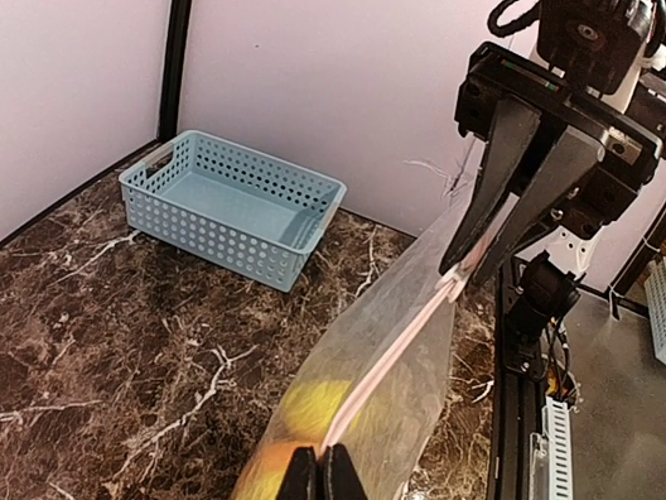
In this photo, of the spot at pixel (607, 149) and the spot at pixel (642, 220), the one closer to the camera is the spot at pixel (607, 149).
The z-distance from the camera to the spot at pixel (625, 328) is 72 cm.
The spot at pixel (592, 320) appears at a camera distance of 72 cm.
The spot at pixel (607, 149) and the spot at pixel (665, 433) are 66 cm apart.
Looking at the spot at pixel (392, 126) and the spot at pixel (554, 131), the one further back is the spot at pixel (392, 126).
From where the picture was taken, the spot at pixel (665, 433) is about 53 cm away.
